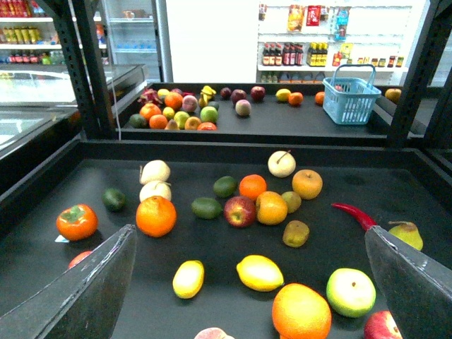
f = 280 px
Prompt: What is the fingertip distance to the big orange fruit? No need to be exact.
Response: Approx. 41 centimeters

